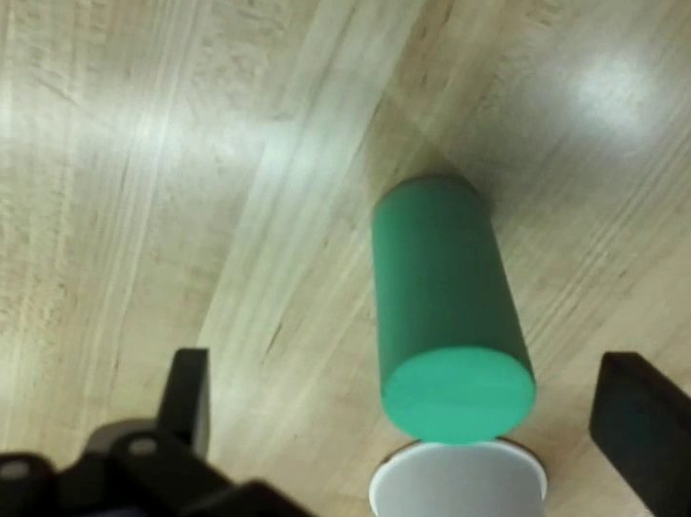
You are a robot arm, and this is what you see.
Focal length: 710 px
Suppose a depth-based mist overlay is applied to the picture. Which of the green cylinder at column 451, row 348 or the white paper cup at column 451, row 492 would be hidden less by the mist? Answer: the green cylinder
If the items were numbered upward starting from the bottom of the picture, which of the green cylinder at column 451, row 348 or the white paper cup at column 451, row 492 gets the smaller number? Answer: the white paper cup
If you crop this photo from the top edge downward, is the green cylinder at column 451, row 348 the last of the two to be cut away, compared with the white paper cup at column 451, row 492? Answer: no
